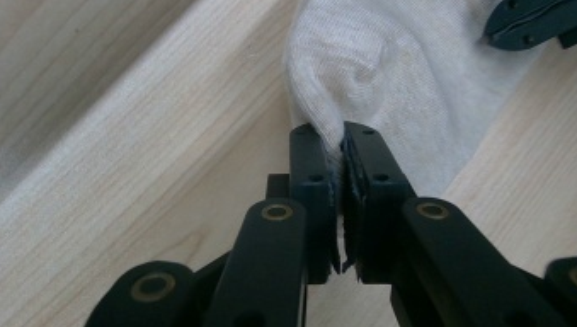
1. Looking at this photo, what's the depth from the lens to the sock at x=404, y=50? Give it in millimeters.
113 mm
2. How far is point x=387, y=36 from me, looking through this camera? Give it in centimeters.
11.0 cm
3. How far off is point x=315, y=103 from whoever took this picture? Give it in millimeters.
101 mm
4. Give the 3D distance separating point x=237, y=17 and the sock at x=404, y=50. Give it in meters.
0.055 m
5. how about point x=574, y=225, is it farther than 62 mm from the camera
yep
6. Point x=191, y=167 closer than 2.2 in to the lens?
nope
